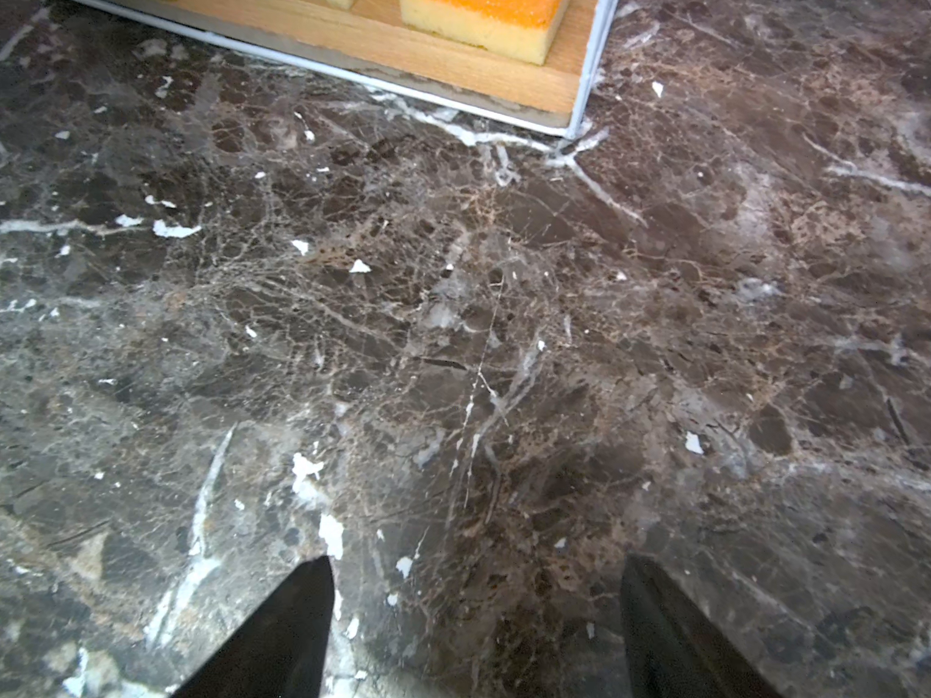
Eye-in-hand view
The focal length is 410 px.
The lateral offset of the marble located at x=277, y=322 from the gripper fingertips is 7.9 cm to the left.
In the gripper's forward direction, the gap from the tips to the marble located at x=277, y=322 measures 9.7 cm.
